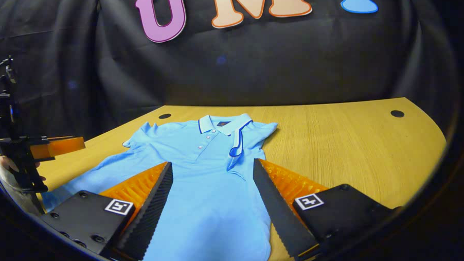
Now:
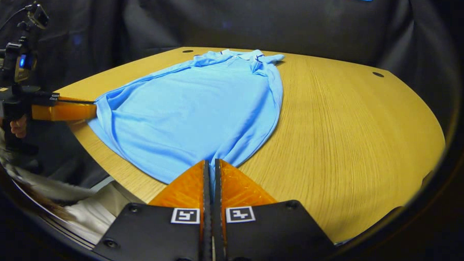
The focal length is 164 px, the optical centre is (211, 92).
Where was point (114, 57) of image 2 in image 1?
[95, 122]
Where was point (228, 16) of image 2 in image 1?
[205, 67]
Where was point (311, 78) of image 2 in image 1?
[316, 167]
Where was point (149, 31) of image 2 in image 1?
[127, 88]
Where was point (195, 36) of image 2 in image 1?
[174, 95]
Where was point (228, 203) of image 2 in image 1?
on the gripper
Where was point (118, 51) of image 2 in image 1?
[97, 114]
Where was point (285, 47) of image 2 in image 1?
[281, 99]
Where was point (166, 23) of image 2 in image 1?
[141, 80]
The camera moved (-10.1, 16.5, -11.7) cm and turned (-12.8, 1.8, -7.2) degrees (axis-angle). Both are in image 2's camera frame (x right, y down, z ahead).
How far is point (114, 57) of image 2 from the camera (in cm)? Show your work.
Match in image 1: (95, 122)
Lens distortion: too large to triangulate
Depth ~ 88.4 cm
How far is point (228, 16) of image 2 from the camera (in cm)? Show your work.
Match in image 1: (205, 67)
Lens distortion: too large to triangulate
Depth ~ 71.5 cm
